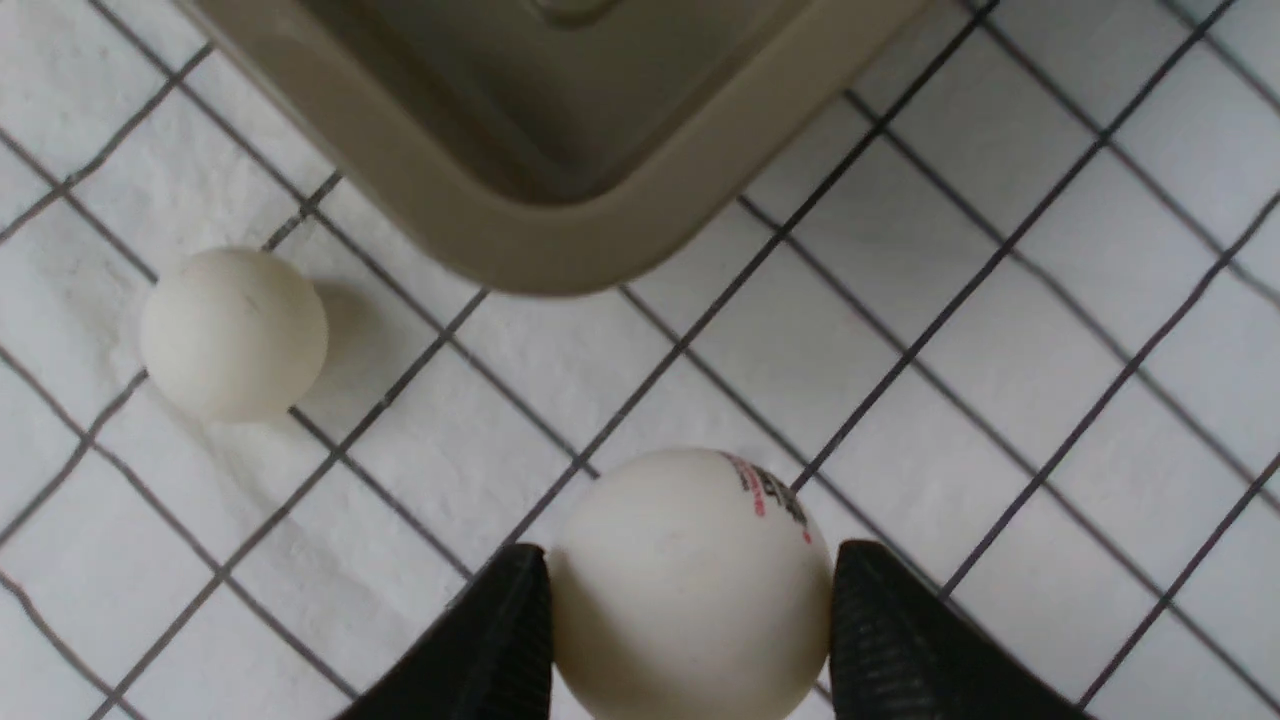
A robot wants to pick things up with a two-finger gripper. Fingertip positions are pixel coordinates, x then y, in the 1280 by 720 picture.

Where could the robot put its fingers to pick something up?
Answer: [[236, 465], [278, 218]]

